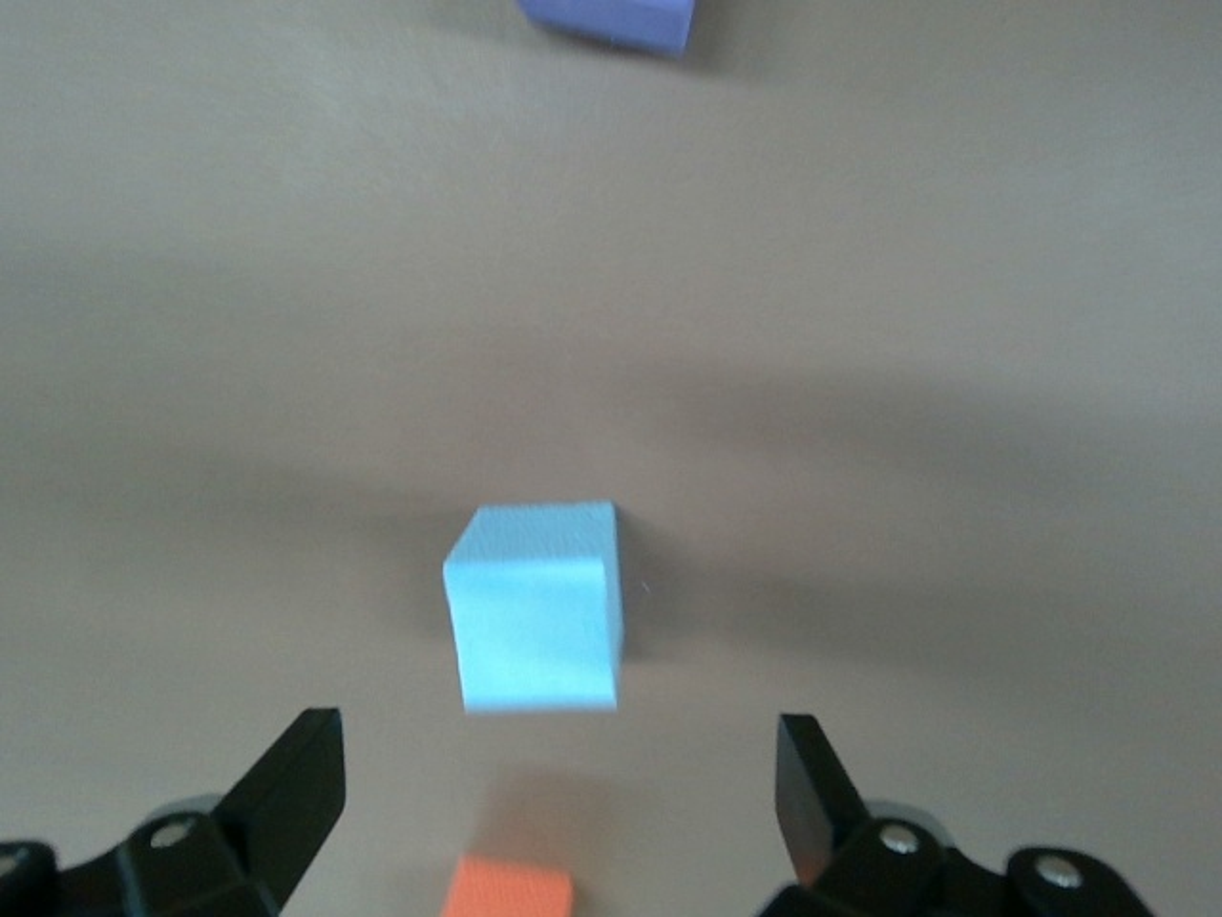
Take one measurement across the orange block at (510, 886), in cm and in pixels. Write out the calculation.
Actual size ≈ 6.4 cm
Endpoints: (449, 886), (573, 886)
Size in the image = 573 - 449 = 124 px
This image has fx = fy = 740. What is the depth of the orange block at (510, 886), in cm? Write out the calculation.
Distance from the camera = focal length * actual size / size in the image = 740 * 6.4 / 124 = 38.2 cm
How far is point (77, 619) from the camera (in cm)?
35.9
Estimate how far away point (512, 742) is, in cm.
36.6
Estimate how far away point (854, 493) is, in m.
0.320
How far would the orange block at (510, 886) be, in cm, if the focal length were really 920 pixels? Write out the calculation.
Distance from the camera = focal length * actual size / size in the image = 920 * 6.4 / 124 = 47.5 cm
